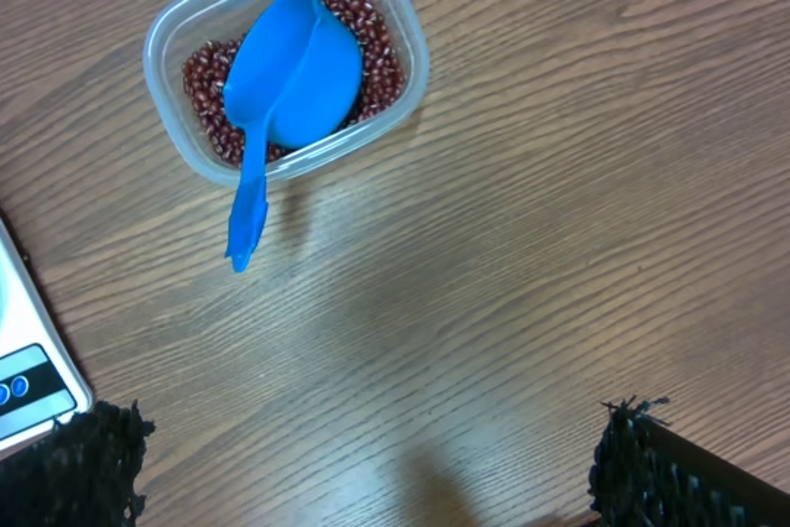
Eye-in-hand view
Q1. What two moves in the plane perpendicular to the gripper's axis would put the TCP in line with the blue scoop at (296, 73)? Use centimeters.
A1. Left: 4.3 centimeters; up: 5.7 centimeters

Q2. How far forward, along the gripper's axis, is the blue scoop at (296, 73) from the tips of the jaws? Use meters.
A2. 0.200 meters

